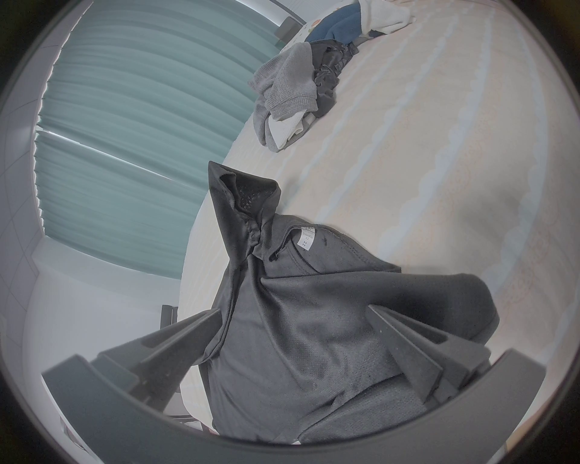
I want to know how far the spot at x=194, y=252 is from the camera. 79.9 centimeters
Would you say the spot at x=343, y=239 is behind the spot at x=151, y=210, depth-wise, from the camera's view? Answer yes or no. No
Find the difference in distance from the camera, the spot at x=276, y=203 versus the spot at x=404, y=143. 10.5 centimeters
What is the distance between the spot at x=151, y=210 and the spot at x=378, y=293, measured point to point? 203.8 centimeters
